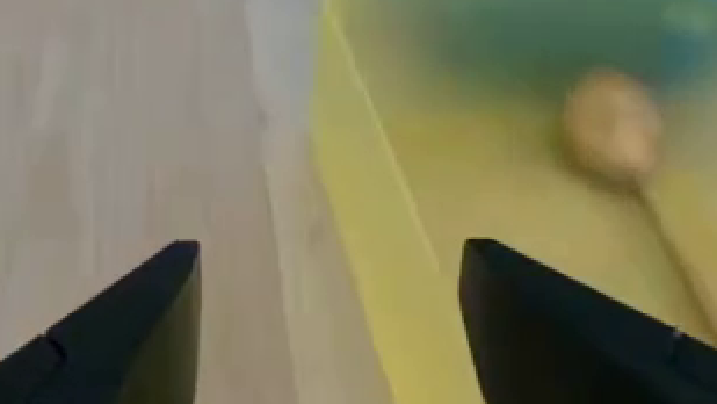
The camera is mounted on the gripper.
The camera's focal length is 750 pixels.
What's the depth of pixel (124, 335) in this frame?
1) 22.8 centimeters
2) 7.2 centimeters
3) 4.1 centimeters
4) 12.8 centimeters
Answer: 2
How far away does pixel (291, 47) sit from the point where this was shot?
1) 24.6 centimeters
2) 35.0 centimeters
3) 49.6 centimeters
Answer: 2
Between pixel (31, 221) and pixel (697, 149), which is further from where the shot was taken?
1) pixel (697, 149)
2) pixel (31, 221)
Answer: 1
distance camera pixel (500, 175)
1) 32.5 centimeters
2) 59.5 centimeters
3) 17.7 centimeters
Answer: 1
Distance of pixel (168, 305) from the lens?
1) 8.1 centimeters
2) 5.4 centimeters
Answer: 1
